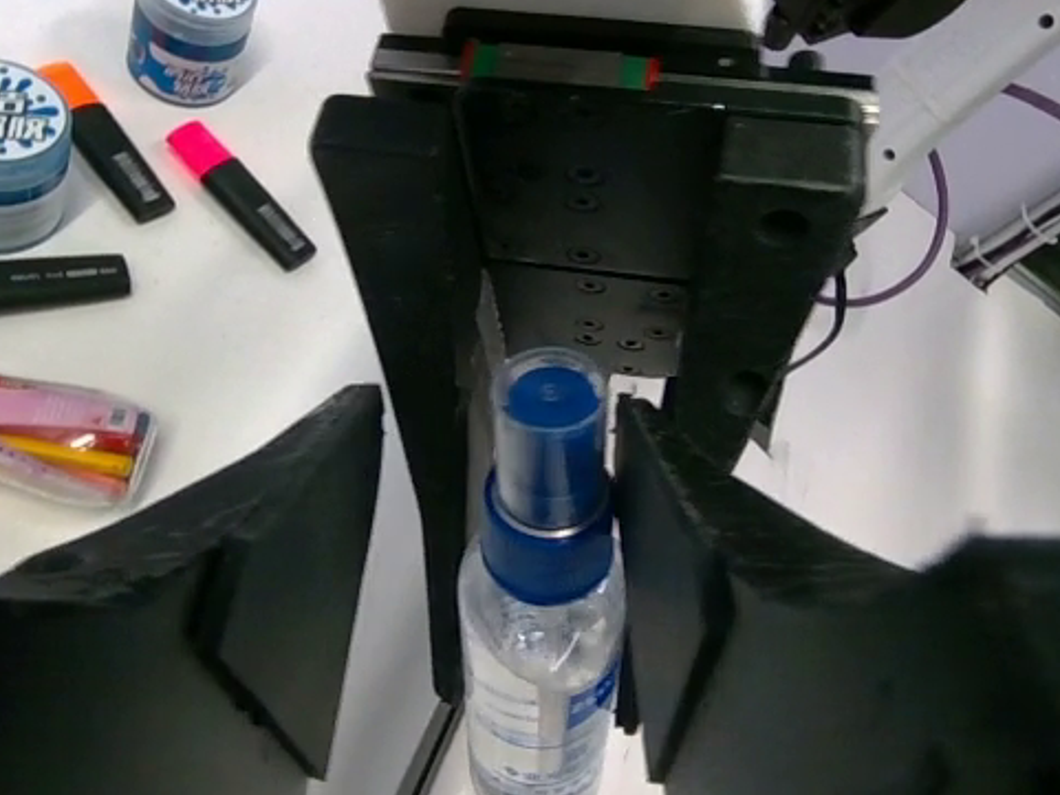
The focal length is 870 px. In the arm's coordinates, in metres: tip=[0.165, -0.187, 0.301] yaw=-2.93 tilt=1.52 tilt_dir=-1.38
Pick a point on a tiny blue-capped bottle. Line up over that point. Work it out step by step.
Tiny blue-capped bottle: at (538, 580)
Going straight down, the gripper lands at: (463, 441)
Offset right in the image ≈ 0.011 m
Offset up in the image ≈ -0.026 m
Image right, in the arm's axes = (cos(yaw), sin(yaw)) = (cos(-2.93), sin(-2.93)) = (-0.978, -0.210)
Image up, in the arm's axes = (-sin(yaw), cos(yaw)) = (0.210, -0.978)
Move = offset right · image right + offset up · image up = 0.011 · (-0.978, -0.210) + (-0.026) · (0.210, -0.978) = (-0.016, 0.023) m
Target = tip + move = (0.165, -0.187) + (-0.016, 0.023) = (0.149, -0.164) m
Length of the move = √((-0.016)² + 0.023²) = 0.028 m
Lined up already (within 0.02 m)? 0.028 ≥ 0.02, so no
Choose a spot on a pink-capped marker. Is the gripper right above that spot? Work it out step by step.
Pink-capped marker: at (221, 172)
Going straight down, the gripper lands at: (463, 441)
Offset right in the image ≈ -0.058 m
Offset up in the image ≈ 0.281 m
Image right, in the arm's axes = (cos(yaw), sin(yaw)) = (cos(-2.93), sin(-2.93)) = (-0.978, -0.210)
Image up, in the arm's axes = (-sin(yaw), cos(yaw)) = (0.210, -0.978)
Move = offset right · image right + offset up · image up = -0.058 · (-0.978, -0.210) + 0.281 · (0.210, -0.978) = (0.116, -0.263) m
Target = tip + move = (0.165, -0.187) + (0.116, -0.263) = (0.281, -0.450) m
Length of the move = √(0.116² + (-0.263)²) = 0.287 m
Lined up (within 0.02 m)? 0.287 ≥ 0.02, so no
